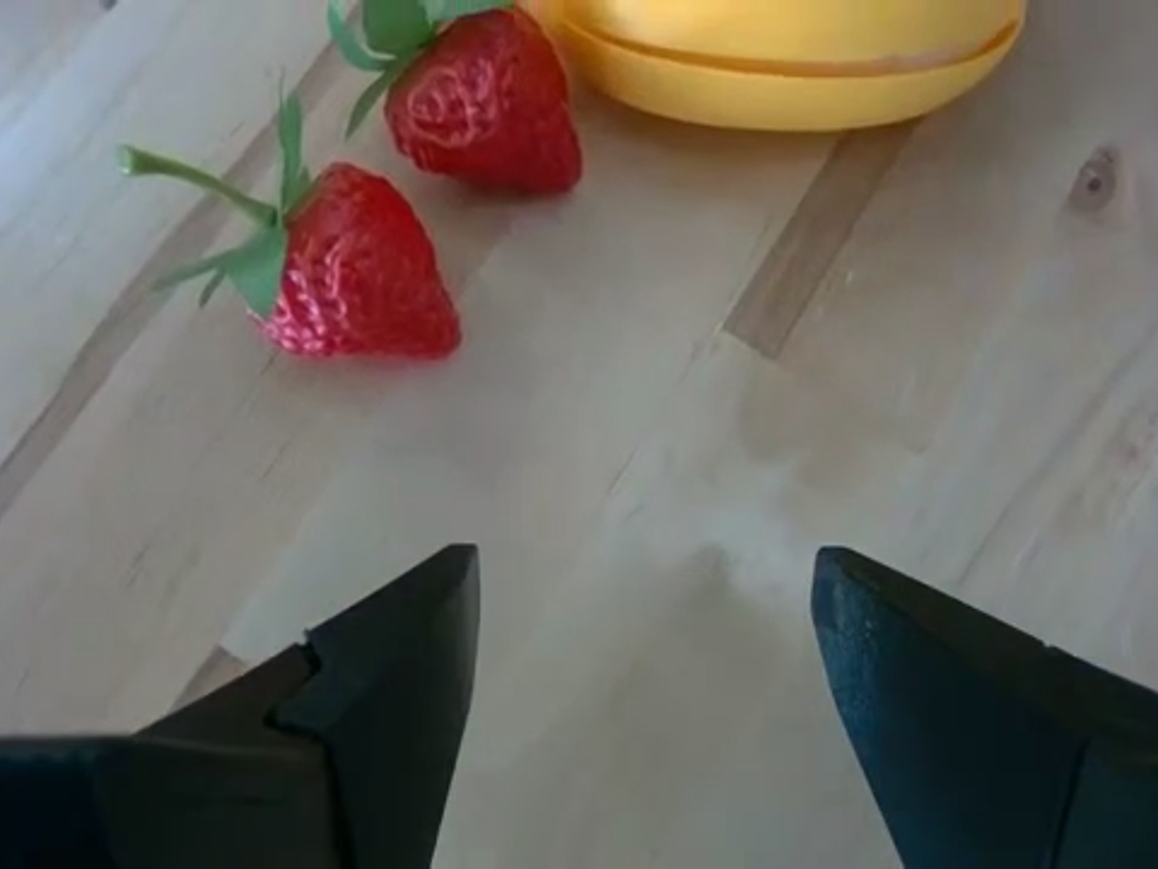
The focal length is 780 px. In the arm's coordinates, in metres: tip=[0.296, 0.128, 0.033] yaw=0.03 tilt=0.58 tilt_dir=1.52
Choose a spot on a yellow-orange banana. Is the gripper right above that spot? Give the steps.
Yellow-orange banana: at (790, 61)
Going straight down, the gripper lands at: (628, 588)
Error right in the picture ~ 0.025 m
Error up in the picture ~ 0.083 m
Picture right, in the arm's axes = (cos(yaw), sin(yaw)) = (cos(0.03), sin(0.03)) = (1.000, 0.030)
Picture up, in the arm's axes = (-sin(yaw), cos(yaw)) = (-0.030, 1.000)
Move = error right * picture right + error up * picture up = 0.025 * (1.000, 0.030) + 0.083 * (-0.030, 1.000) = (0.023, 0.084) m
Goal = tip + move = (0.296, 0.128) + (0.023, 0.084) = (0.319, 0.212) m
Distance to move = sqrt(0.023**2 + 0.084**2) = 0.087 m
Lined up (within 0.02 m)? 0.087 >= 0.02, so no
